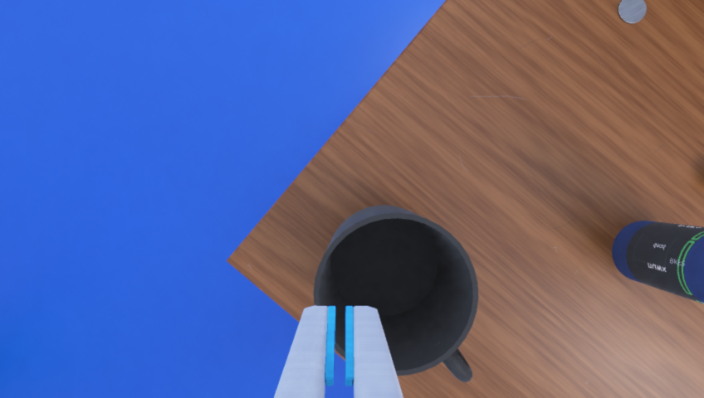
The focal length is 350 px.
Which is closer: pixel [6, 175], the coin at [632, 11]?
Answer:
The coin at [632, 11].
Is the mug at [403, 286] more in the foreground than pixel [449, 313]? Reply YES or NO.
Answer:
NO.
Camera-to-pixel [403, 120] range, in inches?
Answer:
About 11.1 inches.
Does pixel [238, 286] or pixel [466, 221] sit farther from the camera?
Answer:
Pixel [238, 286].
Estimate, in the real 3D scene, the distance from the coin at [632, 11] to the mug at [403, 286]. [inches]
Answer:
About 11.0 inches.
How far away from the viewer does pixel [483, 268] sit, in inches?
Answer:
About 11.2 inches.
